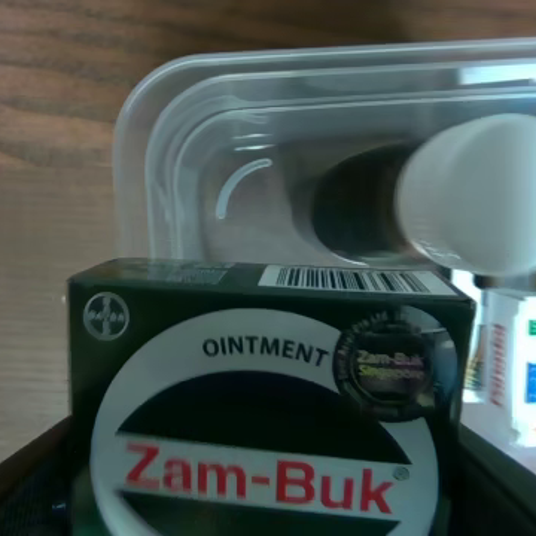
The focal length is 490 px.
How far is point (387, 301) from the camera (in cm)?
6.9
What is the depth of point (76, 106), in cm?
19.0
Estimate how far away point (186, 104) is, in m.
0.188
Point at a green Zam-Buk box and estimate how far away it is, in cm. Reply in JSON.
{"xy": [267, 377], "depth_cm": 7.2}
